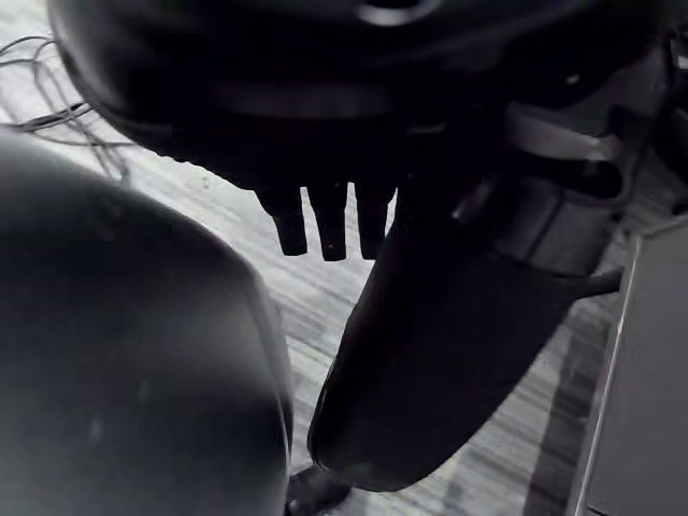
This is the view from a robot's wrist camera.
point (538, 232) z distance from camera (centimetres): 4.7
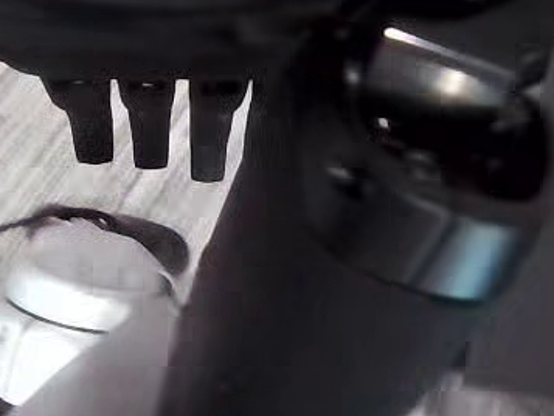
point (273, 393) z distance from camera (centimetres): 8.7
